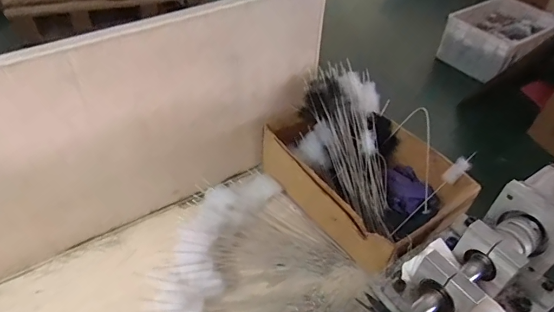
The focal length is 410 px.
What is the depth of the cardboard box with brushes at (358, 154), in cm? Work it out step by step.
Edges: (308, 80), (451, 223)
True span ≈ 30.2 cm
Apparent span = sqrt((451 - 308)^2 + (223 - 80)^2) = 202 px
Depth = focal length * true span / apparent span = 410 * 30.2 / 202 = 61.3 cm
